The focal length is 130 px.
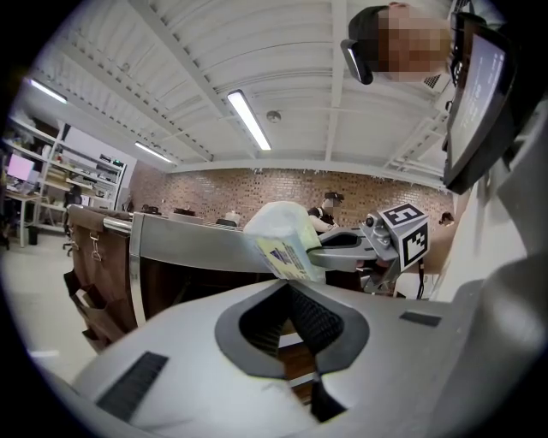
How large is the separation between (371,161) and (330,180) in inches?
39.71

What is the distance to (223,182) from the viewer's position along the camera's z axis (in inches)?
112.46

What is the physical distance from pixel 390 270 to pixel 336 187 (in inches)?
99.05

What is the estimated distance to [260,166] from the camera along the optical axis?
8.937 ft

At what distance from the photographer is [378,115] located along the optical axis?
4.010 ft

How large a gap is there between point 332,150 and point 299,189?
3.412 ft

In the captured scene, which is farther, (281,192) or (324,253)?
(281,192)

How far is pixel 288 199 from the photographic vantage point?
2.53 meters

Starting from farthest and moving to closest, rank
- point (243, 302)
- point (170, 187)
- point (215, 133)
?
1. point (170, 187)
2. point (215, 133)
3. point (243, 302)

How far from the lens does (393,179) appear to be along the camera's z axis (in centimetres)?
217.4

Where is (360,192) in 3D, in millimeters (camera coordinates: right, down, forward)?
(1608, -499, 2283)

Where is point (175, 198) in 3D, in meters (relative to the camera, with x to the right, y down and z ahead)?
(-2.965, -0.525, 3.080)

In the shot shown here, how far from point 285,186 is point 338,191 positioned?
1062 millimetres

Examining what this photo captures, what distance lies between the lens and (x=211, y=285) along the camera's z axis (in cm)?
55.1

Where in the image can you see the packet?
(287, 244)

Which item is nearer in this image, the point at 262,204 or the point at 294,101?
the point at 294,101

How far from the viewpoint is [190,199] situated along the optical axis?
9.703 feet

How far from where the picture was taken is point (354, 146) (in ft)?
6.58
